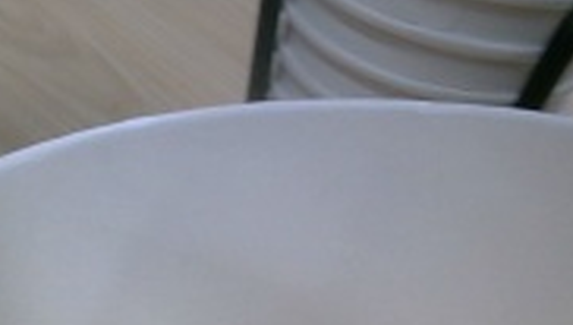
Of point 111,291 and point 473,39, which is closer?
point 111,291

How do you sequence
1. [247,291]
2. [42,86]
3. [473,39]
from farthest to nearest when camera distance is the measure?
[42,86], [473,39], [247,291]

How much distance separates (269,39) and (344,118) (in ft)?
0.262

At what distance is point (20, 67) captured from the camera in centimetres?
31.5

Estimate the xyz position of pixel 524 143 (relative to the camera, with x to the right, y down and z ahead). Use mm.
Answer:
(34, -3, 103)

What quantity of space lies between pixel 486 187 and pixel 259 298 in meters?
0.043

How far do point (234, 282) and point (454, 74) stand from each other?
0.079 metres

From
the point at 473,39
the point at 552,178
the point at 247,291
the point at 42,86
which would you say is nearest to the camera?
the point at 552,178

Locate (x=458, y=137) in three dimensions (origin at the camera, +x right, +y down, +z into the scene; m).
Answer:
(0.026, -0.004, 0.112)

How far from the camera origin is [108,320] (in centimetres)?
10.6

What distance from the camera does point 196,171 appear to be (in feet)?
0.388

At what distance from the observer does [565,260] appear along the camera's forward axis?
98 mm

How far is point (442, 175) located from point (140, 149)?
0.049 metres

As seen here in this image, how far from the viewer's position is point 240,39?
370 mm

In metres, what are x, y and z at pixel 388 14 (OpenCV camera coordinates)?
(0.023, -0.034, 0.165)

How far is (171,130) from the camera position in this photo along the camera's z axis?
117 mm

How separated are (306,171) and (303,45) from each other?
0.075m

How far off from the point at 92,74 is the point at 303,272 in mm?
228

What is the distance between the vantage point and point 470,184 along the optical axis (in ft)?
0.360

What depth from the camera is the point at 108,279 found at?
10.7cm

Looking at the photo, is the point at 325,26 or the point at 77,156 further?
the point at 325,26

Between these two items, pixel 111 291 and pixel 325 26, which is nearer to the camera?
pixel 111 291

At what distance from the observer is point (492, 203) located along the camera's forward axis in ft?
0.351
